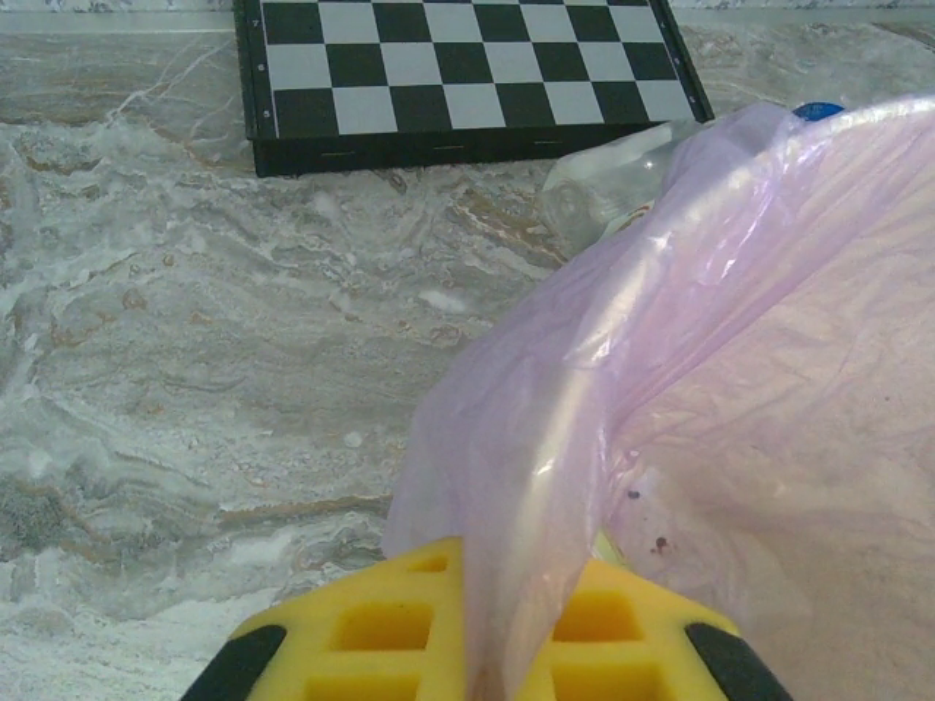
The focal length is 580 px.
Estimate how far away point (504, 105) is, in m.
0.423
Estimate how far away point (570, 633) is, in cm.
7.0
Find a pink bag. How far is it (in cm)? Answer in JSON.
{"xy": [764, 339], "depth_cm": 18.1}
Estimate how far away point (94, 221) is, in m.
0.377
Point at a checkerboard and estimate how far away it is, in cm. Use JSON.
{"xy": [358, 83], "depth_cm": 40.4}
